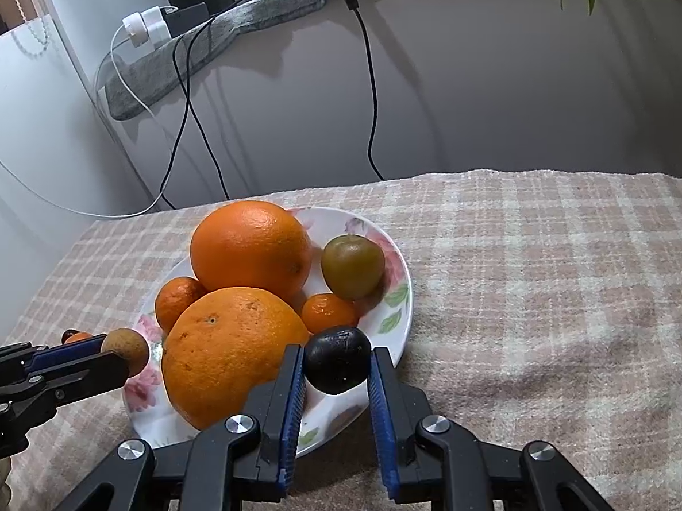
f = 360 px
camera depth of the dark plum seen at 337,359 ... 4.4 inches
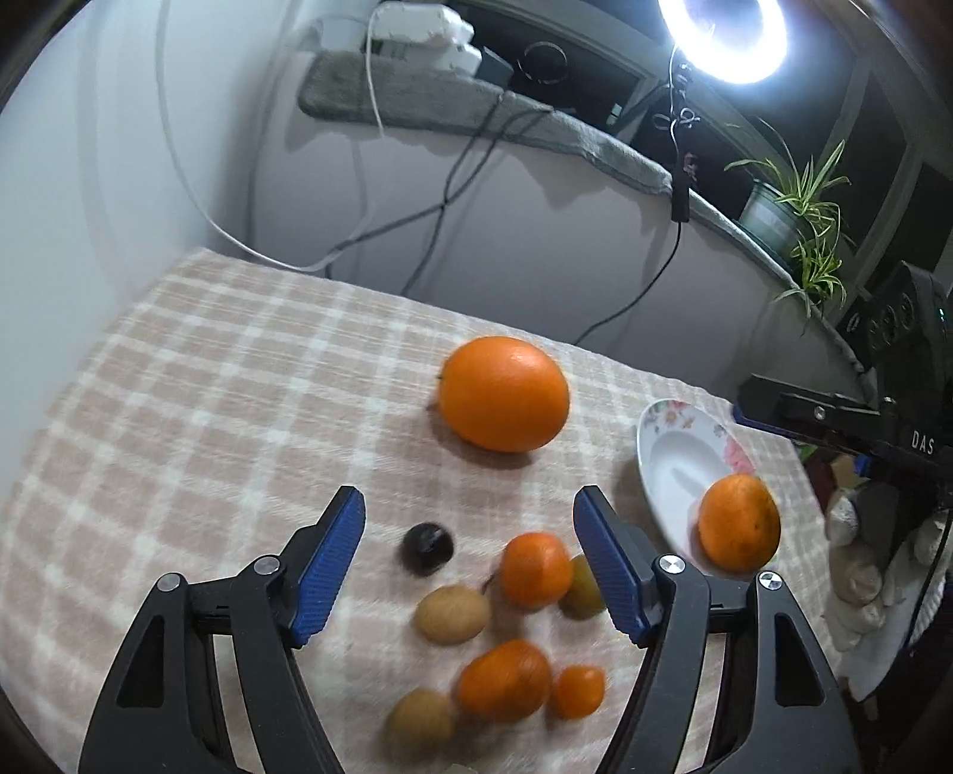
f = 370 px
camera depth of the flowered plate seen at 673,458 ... 10.4 inches
